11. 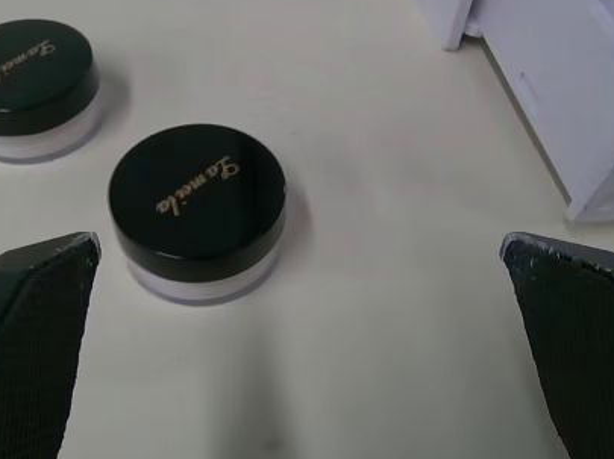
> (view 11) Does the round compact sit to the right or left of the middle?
left
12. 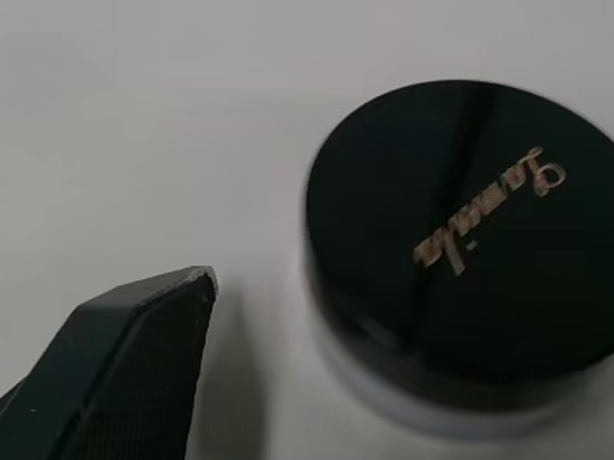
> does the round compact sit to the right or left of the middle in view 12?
right
